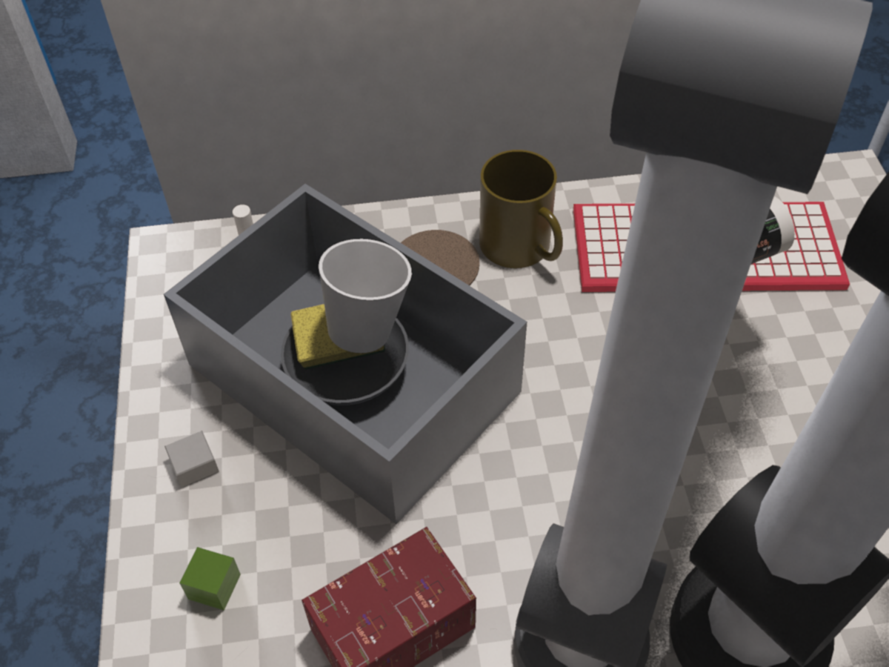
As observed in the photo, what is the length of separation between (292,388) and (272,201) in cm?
69.4

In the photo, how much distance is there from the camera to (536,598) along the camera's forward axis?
782 mm

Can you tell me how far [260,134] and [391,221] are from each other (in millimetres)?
342

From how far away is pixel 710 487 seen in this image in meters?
1.00

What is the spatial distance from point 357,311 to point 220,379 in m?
0.20

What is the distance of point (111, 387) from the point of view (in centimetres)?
217.7

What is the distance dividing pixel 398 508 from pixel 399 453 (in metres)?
0.09

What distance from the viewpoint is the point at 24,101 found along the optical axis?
2397mm

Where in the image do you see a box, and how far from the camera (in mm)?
[393,607], 856 mm

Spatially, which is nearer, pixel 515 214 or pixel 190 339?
pixel 190 339

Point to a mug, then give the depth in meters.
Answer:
[518, 221], 1.113 meters

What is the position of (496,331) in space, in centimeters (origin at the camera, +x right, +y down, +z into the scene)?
(5.2, -0.2, 100.8)

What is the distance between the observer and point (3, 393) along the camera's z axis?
2.17m

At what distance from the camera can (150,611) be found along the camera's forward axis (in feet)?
3.05

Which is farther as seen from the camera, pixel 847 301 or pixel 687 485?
pixel 847 301

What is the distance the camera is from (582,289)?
114.6 centimetres

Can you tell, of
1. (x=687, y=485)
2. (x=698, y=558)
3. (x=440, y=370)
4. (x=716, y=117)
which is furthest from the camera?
(x=440, y=370)

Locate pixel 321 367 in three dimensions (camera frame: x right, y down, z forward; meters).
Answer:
(-0.131, 0.036, 1.084)

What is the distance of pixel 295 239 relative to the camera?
1118 millimetres
